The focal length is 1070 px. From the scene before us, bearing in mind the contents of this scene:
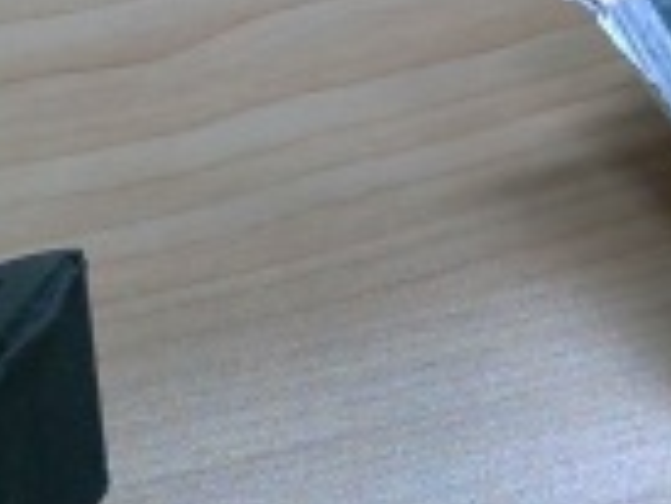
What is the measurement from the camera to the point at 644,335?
0.144m

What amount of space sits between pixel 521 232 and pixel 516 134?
0.019 m

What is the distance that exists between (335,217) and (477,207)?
0.068ft

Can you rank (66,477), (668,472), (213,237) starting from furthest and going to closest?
(213,237)
(668,472)
(66,477)

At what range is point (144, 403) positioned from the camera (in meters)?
0.136

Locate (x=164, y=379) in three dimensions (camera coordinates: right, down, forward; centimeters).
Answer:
(-2.2, 1.7, 13.9)

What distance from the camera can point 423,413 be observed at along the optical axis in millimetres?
136

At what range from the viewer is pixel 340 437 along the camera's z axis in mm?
134

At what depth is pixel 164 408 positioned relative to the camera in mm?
136

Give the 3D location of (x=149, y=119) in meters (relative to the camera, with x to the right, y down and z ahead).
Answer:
(-0.028, -0.019, 0.164)

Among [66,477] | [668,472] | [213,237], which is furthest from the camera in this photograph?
[213,237]

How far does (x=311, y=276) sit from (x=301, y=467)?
0.094ft

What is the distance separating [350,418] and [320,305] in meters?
0.017

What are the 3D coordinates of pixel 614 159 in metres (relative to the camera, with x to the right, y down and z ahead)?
(0.043, -0.014, 0.162)

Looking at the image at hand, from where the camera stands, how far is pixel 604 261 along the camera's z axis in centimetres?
15.1

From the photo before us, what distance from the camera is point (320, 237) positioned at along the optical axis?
15.2cm

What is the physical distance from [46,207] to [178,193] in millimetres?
19

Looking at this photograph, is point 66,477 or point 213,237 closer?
point 66,477

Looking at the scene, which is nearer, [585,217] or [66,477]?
[66,477]

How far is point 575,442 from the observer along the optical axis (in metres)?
0.134

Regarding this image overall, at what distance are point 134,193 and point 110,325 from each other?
2.2 cm

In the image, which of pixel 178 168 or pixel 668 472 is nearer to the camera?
pixel 668 472

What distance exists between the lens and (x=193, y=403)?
0.137m
